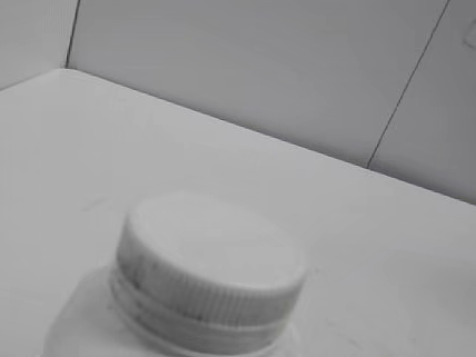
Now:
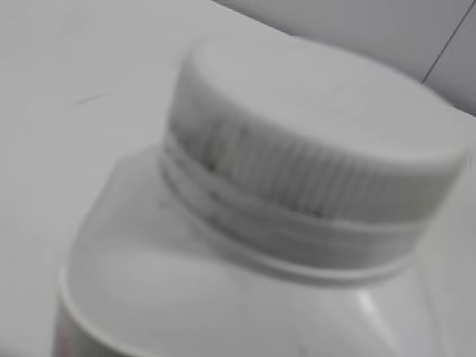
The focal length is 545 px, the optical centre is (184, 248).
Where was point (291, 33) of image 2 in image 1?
[253, 128]
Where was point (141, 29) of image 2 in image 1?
[129, 139]
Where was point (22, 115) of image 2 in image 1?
[50, 224]
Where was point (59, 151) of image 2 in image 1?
[85, 252]
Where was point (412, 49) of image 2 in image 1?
[357, 134]
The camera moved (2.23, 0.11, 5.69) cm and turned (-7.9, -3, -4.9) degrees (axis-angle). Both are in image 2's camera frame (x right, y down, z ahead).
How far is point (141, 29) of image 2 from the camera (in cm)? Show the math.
Match in image 1: (129, 139)
Lens distortion: small
Without the rotation = (129, 139) rotated by (7.9, 3, 4.9) degrees = (169, 55)
Shift in x = 169 - 141 = 28 px
Pixels from centre = 169 - 184 = -15 px
Depth = (focal length · move right - pixels from centre · move ahead) / shift = (545 · 2.23 - (-15) · 5.69) / 28 = (1215.35 - (-85.35)) / 28 = 1300.7 / 28 = 46.5 cm
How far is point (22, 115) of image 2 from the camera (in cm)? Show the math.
Match in image 1: (50, 224)
Lens distortion: small
Without the rotation = (50, 224) rotated by (7.9, 3, 4.9) degrees = (84, 138)
Shift in x = 84 - 22 = 62 px
Pixels from centre = 84 - 184 = -100 px
Depth = (focal length · move right - pixels from centre · move ahead) / shift = (545 · 2.23 - (-100) · 5.69) / 62 = (1215.35 - (-569)) / 62 = 1784.35 / 62 = 28.8 cm
